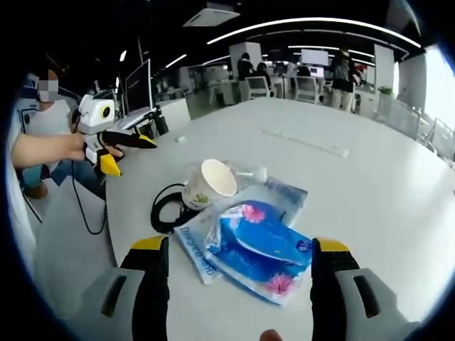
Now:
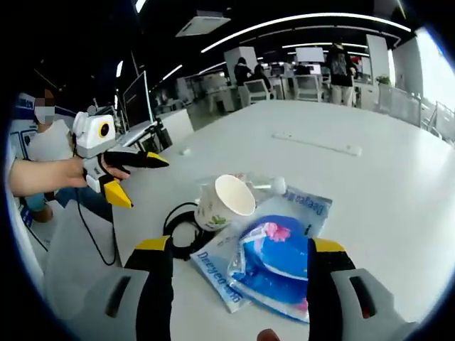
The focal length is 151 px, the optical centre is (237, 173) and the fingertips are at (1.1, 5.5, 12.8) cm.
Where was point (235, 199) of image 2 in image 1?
[218, 181]
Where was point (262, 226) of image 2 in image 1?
[240, 206]
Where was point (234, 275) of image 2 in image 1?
[210, 248]
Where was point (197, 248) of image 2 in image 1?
[181, 223]
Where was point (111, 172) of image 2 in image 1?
[107, 149]
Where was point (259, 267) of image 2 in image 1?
[233, 242]
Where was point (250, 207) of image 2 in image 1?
[231, 189]
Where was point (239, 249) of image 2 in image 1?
[217, 224]
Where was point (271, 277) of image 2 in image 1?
[243, 253]
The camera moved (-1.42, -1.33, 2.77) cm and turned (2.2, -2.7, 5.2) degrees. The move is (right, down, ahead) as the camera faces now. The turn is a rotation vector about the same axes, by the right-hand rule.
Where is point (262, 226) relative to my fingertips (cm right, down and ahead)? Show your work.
In image 1: (240, 206)
Lens distortion: too large to triangulate
Depth by eye ≈ 18.7 cm
Right of the camera ≈ 3.3 cm
Down from the camera ≈ 6.9 cm
From the fingertips = (right, down, depth) - fingertips = (3.3, 6.9, 18.7) - (1.1, 5.5, 12.8) = (2.2, 1.4, 5.9) cm
Between the fingers? no
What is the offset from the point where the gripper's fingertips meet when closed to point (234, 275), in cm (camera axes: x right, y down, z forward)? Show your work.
In image 1: (210, 248)
Lens distortion: too large to triangulate
Depth by eye ≈ 15.3 cm
Right of the camera ≈ -0.4 cm
Down from the camera ≈ 12.4 cm
From the fingertips = (right, down, depth) - fingertips = (-0.4, 12.4, 15.3) - (1.1, 5.5, 12.8) = (-1.5, 6.9, 2.5) cm
Between the fingers? no
